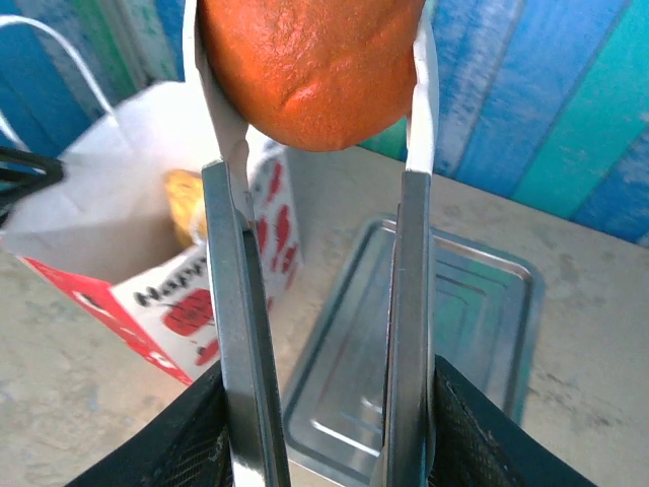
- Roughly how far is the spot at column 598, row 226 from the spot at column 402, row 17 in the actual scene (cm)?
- 64 centimetres.
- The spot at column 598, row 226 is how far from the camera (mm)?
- 603 millimetres.
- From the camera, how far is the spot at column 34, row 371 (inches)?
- 19 inches.
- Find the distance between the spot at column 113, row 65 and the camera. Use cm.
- 76 centimetres.
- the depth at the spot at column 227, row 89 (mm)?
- 119 millimetres.
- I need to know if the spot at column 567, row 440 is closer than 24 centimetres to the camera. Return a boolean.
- False
